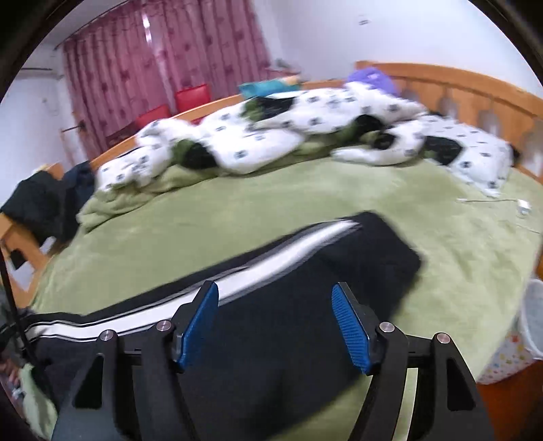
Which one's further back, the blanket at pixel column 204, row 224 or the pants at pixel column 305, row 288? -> blanket
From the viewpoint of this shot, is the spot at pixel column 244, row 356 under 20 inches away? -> yes
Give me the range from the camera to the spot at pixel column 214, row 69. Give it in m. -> 1.674
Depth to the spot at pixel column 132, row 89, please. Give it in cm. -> 144.1
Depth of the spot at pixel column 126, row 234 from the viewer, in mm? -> 549
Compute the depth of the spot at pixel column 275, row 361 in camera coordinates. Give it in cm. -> 21.4
